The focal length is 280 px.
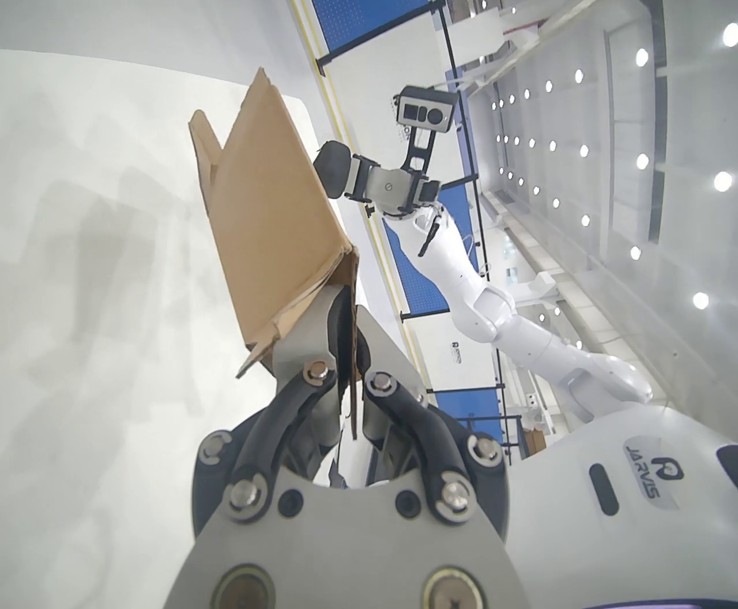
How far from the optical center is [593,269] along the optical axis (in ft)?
15.558

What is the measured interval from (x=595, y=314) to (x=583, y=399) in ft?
18.171

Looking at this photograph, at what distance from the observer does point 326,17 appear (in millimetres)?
2287

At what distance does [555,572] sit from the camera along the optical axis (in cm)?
32.5

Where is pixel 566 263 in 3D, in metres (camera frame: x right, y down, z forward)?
(4.181, -0.891, 5.234)

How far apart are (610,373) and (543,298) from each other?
5.944 meters

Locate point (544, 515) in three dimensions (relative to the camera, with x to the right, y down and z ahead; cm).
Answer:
(27.6, 29.6, 37.2)

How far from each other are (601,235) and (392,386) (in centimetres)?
616.7

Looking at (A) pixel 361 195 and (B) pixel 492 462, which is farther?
(A) pixel 361 195

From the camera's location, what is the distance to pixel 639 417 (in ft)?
1.231

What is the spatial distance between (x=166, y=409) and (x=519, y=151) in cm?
739.4

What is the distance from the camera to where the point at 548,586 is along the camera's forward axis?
0.329m

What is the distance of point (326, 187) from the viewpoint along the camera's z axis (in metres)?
0.314

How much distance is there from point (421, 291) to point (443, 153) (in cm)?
153.8

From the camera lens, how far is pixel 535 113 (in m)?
5.009

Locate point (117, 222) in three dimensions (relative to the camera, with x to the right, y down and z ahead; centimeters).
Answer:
(-19.2, -7.1, 21.6)

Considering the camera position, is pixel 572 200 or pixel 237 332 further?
pixel 572 200

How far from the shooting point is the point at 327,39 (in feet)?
7.809

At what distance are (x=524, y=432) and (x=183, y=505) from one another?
82.92 inches

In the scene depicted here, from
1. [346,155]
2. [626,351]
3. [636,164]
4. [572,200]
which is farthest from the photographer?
[572,200]

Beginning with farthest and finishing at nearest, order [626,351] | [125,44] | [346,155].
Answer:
[626,351]
[125,44]
[346,155]

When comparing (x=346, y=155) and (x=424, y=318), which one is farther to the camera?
(x=424, y=318)

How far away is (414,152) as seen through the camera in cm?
37.4
